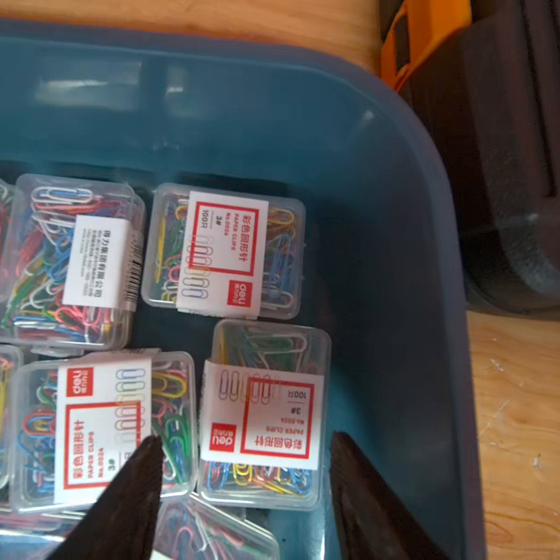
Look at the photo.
- For a straight-on approach to the teal storage tray located at (395, 233), what lateral and vertical repositioning does the gripper need first in mm? No need to be exact.
- 52 mm to the right, 50 mm up
- Tool tip moves 25 mm along its heading. Still short of the teal storage tray located at (395, 233) afterwards?
- Yes
